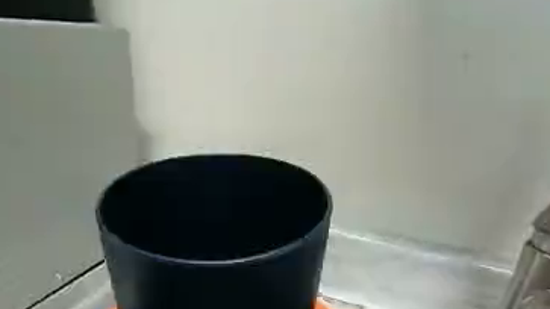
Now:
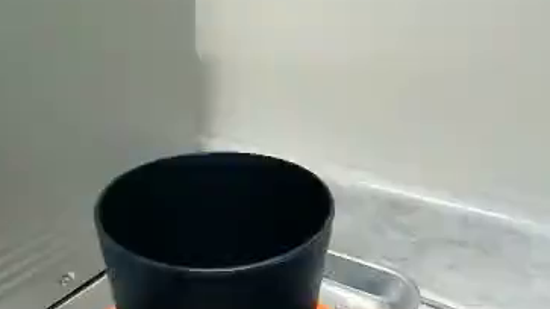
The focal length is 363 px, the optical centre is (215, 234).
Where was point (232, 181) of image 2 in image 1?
moved
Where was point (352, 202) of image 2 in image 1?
hidden
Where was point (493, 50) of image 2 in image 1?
[307, 132]
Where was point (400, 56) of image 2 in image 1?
[260, 134]
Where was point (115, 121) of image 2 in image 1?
[83, 181]
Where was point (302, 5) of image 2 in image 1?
[201, 102]
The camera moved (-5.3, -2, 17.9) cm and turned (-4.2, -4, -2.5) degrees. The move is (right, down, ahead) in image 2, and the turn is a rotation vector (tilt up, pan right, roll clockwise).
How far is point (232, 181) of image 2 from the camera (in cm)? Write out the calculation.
Same point in image 1: it moved, so can't triangulate
Depth ~ 16.3 cm
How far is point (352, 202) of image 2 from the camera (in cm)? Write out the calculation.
Same point in image 1: hidden, so can't triangulate
Depth ~ 35.3 cm
